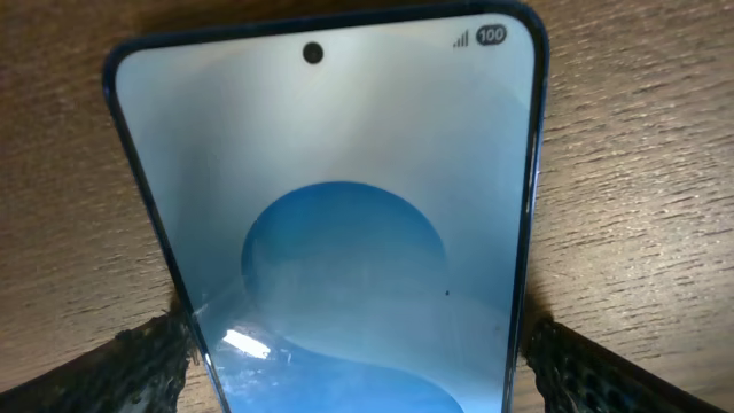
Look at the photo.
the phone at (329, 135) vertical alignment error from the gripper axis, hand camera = Up: 5.3 centimetres.
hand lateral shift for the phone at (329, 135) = Left: 0.6 centimetres.
